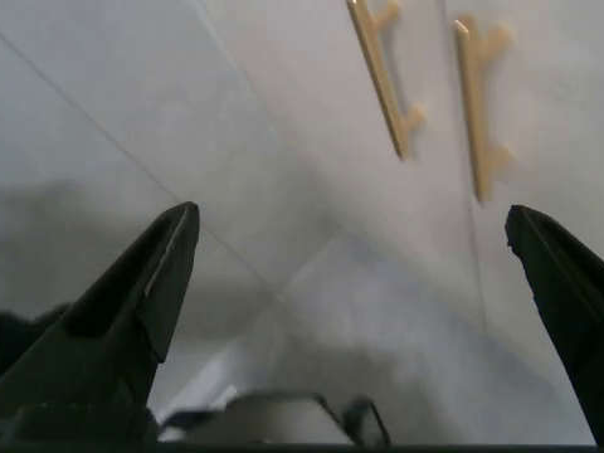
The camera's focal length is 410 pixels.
<question>what depth is the spot at column 446, row 428 at
1. 0.729 m
2. 1.213 m</question>
<answer>1. 0.729 m</answer>
<question>Estimate the distance between the camera and the spot at column 507, row 161.
1. 0.301 m
2. 0.158 m
3. 0.574 m
4. 0.083 m</question>
<answer>1. 0.301 m</answer>
<question>Distance of the spot at column 122, row 214 from camera < 0.51 m?
1. No
2. Yes</question>
<answer>1. No</answer>
<question>what depth is the spot at column 476, row 152 at
1. 0.074 m
2. 0.280 m
3. 0.545 m
4. 0.144 m</question>
<answer>2. 0.280 m</answer>
<question>What is the depth value of the spot at column 258, row 209?
1. 1.419 m
2. 2.345 m
3. 0.858 m
4. 3.877 m</question>
<answer>3. 0.858 m</answer>
<question>What's the camera depth reading for the spot at column 69, row 145?
1. 1.205 m
2. 0.596 m</question>
<answer>2. 0.596 m</answer>
